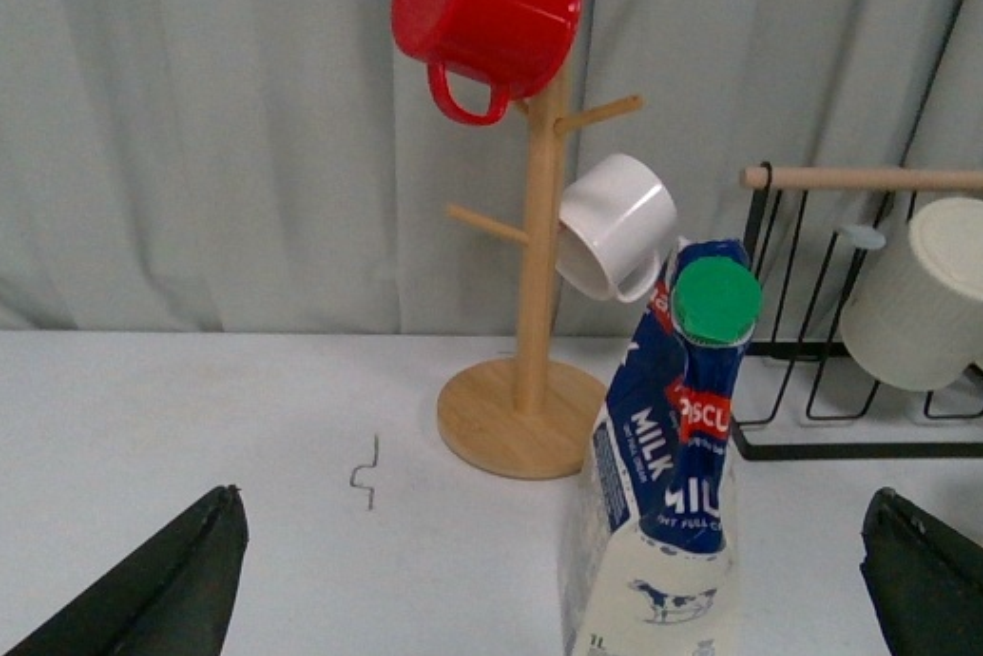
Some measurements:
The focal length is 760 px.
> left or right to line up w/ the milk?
right
